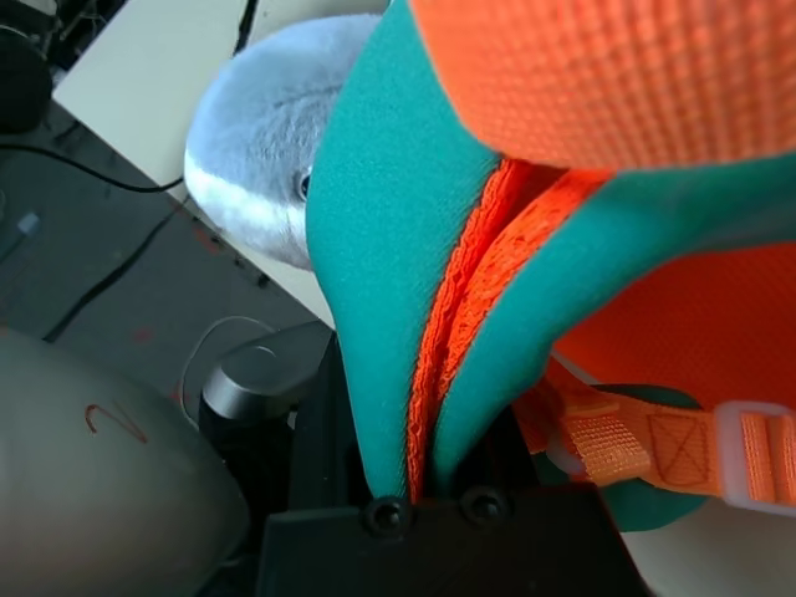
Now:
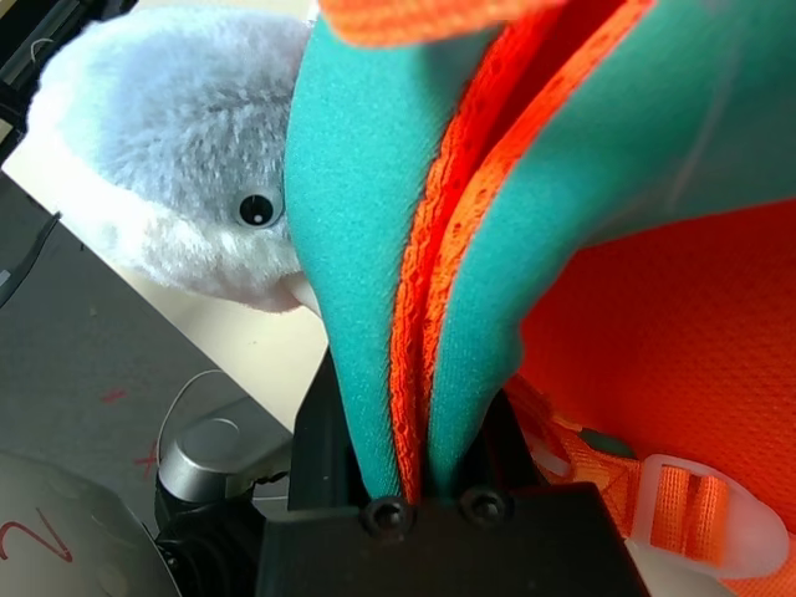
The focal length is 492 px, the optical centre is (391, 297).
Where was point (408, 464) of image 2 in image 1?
moved
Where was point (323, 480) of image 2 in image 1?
on the gripper
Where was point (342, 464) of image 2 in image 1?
on the gripper
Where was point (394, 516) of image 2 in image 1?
on the gripper
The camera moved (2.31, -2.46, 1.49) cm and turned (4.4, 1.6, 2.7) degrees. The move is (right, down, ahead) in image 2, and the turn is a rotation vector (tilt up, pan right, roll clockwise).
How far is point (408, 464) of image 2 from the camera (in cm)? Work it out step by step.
Same point in image 1: it moved, so can't triangulate
Estimated depth ≈ 8.0 cm
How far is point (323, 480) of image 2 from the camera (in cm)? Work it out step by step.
Same point in image 1: it moves with the camera, so can't triangulate
Estimated depth ≈ 8.0 cm
